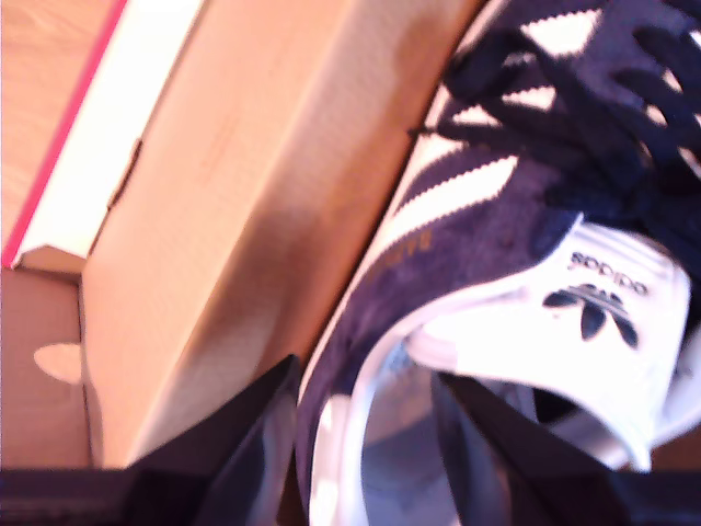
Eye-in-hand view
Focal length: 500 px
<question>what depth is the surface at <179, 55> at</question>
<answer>Roughly 29.7 cm.</answer>
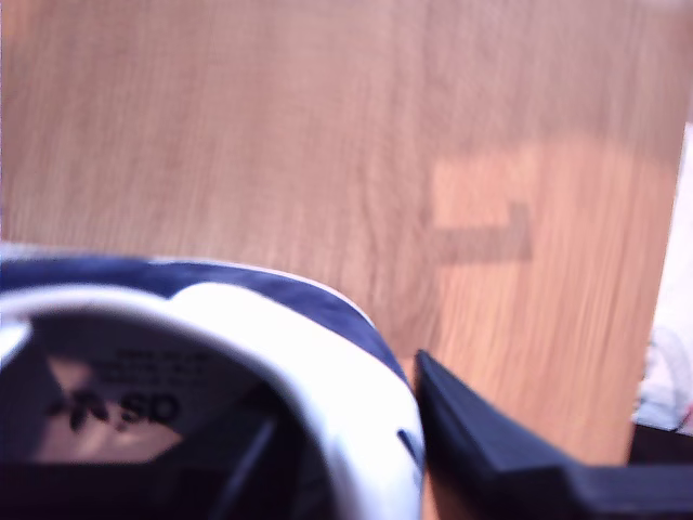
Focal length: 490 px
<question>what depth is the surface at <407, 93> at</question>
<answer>Roughly 18.2 cm.</answer>
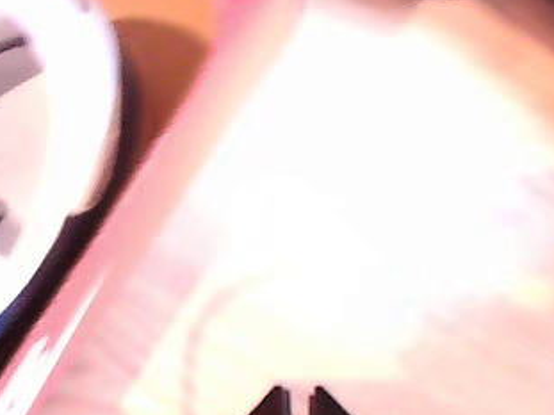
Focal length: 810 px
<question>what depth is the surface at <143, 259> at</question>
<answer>Roughly 30.0 cm.</answer>
